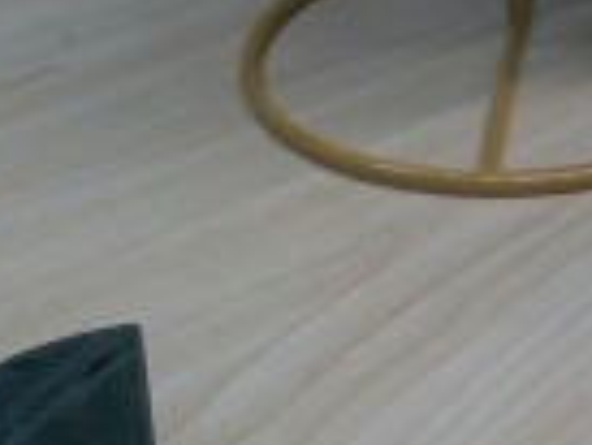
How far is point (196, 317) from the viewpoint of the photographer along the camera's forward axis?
0.206 metres

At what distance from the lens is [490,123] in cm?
24.4

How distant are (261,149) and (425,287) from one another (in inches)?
2.92

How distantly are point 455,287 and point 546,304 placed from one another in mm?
20

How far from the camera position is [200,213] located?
23.6 centimetres

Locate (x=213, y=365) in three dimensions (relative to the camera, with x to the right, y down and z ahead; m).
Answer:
(-0.016, 0.028, 0.192)

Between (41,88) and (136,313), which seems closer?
(136,313)

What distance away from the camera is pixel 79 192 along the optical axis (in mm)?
254

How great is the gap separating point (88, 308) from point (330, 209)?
0.190 ft

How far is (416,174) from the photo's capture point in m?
0.226

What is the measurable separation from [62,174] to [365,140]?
77 millimetres

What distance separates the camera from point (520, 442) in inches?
6.28

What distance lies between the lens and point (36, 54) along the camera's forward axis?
1.061 feet

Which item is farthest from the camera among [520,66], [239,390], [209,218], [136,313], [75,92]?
[75,92]

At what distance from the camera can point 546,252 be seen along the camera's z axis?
19.9 cm

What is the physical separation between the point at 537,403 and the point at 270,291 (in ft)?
0.219

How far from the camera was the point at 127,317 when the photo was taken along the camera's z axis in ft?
0.689

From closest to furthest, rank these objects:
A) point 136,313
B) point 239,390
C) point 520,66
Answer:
1. point 239,390
2. point 136,313
3. point 520,66

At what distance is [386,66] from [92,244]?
9.9 centimetres

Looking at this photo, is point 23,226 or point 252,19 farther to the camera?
point 252,19

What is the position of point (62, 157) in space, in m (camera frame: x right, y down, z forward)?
(-0.059, -0.016, 0.270)

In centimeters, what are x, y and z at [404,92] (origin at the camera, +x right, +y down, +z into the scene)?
(3.1, -3.6, 26.6)
